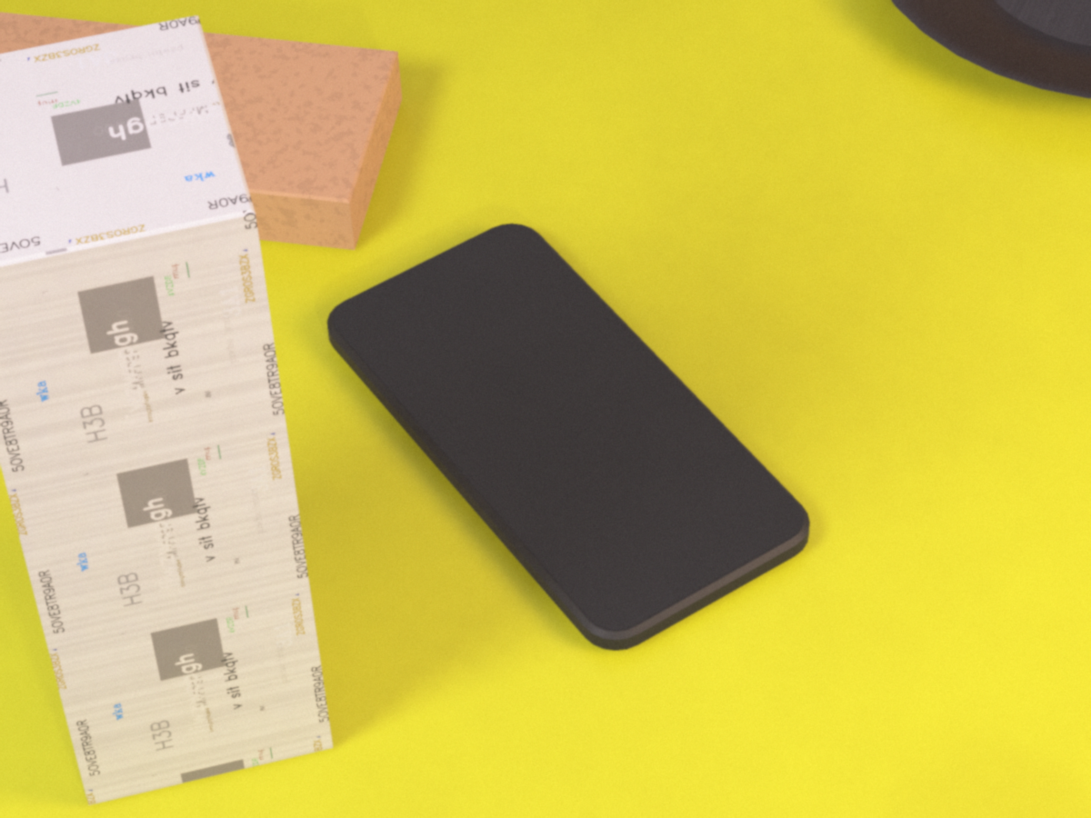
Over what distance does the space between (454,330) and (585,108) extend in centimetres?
11.2

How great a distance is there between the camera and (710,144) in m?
0.942

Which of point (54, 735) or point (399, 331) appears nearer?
point (54, 735)

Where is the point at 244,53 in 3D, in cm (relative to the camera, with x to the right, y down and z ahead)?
(-9.6, -11.3, 94.5)

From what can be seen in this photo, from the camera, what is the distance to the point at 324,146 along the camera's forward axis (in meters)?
0.915

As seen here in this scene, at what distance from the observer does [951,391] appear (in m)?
0.869

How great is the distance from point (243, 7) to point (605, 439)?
234mm

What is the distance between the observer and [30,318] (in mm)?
647

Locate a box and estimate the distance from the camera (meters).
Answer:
(148, 417), 0.679 meters

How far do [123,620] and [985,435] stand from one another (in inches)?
10.55

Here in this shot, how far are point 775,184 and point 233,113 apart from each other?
0.171m

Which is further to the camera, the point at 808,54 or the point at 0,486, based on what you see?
the point at 808,54

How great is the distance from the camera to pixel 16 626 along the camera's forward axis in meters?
0.822

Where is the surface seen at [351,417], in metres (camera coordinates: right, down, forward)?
(-0.057, 0.003, 0.870)

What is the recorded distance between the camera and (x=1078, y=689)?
2.615 ft

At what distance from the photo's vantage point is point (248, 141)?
3.011 ft

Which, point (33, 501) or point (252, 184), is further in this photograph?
point (252, 184)

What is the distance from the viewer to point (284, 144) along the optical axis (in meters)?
0.916
